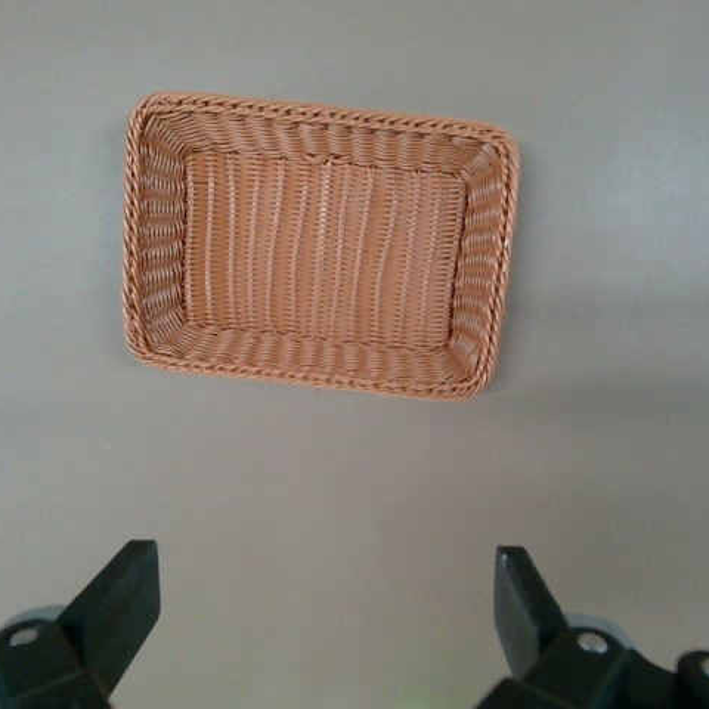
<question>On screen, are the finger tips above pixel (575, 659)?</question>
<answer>Yes.</answer>
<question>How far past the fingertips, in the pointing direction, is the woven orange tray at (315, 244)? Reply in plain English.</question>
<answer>Roughly 41.6 cm ahead of the tips.</answer>
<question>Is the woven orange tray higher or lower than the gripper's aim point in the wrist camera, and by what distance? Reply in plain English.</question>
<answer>14.1 cm up in the wrist view.</answer>
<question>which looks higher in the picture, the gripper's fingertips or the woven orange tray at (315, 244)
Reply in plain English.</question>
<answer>In the picture, the woven orange tray at (315, 244) appears higher than the gripper's fingertips.</answer>
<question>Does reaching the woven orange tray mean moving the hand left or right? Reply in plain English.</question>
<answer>From what I can see, left.</answer>
